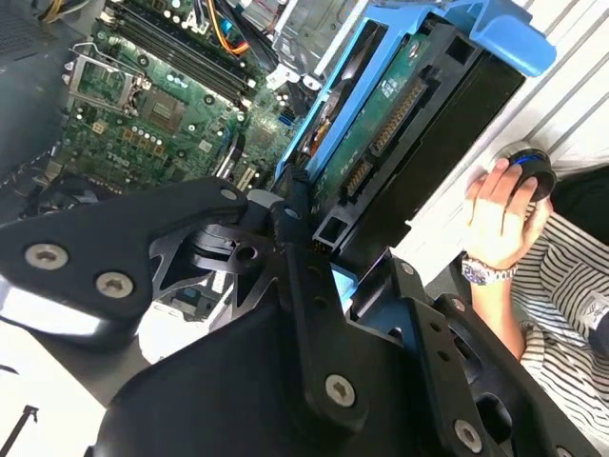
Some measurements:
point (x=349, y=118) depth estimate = 13.8 centimeters
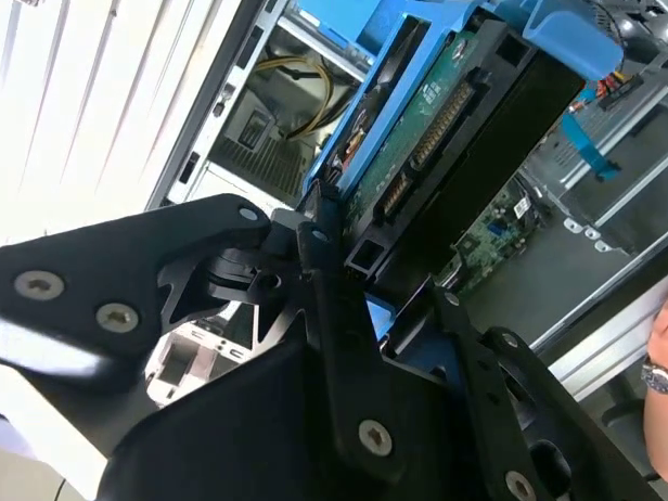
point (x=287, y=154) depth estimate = 40.4 centimeters
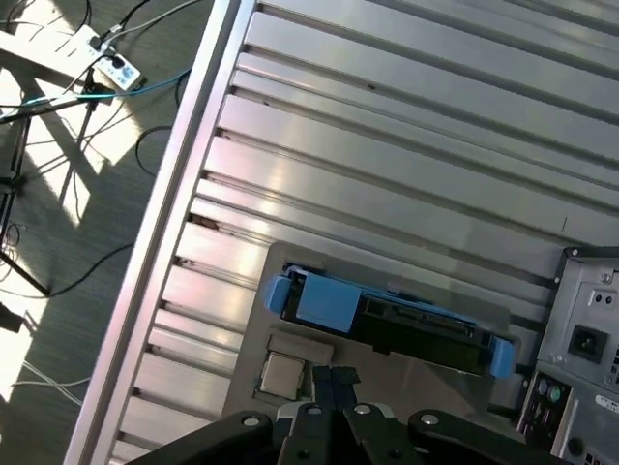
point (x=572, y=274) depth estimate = 32.8 centimeters
